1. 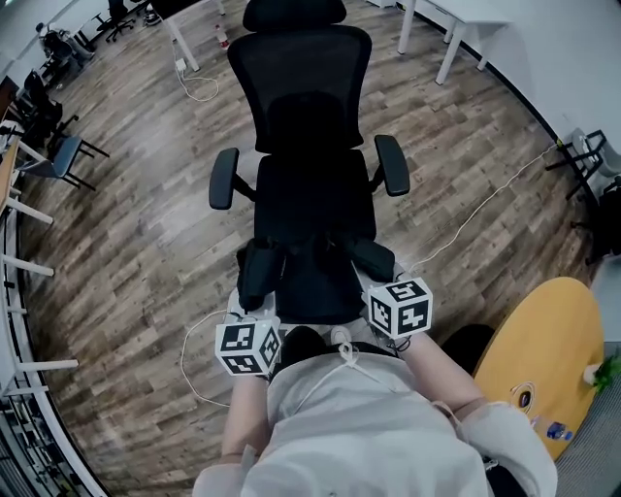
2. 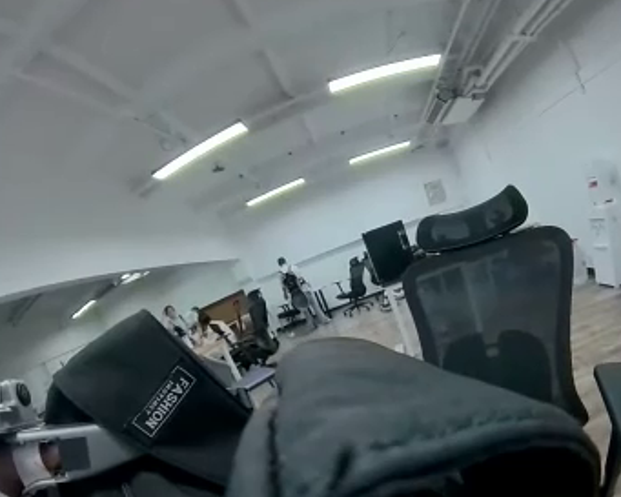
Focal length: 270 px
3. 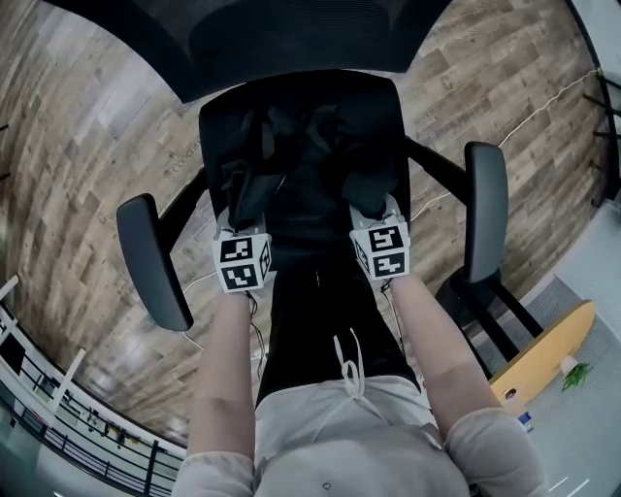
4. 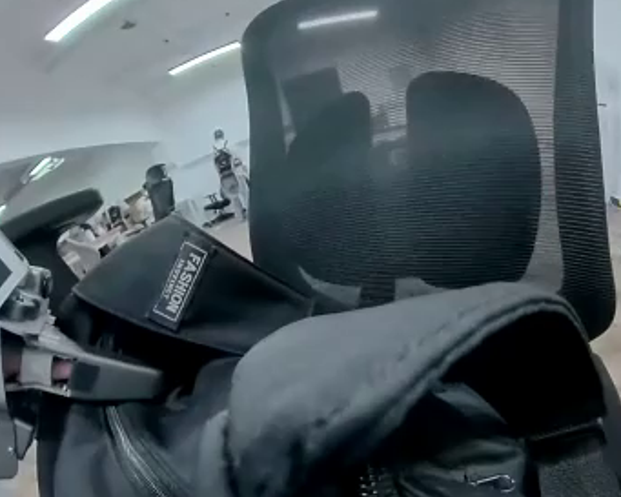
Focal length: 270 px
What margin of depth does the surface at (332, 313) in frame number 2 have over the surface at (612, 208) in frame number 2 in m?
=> 4.16 m
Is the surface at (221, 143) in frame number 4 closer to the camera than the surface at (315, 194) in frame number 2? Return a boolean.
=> true
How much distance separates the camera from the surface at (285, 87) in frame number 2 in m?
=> 3.90 m
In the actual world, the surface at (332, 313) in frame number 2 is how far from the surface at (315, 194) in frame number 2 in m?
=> 2.66 m
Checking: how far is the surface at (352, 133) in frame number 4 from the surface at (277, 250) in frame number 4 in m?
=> 0.19 m
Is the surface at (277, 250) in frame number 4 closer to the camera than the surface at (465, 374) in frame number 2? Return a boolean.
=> true
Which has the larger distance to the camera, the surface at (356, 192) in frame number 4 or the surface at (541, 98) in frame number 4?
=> the surface at (356, 192) in frame number 4
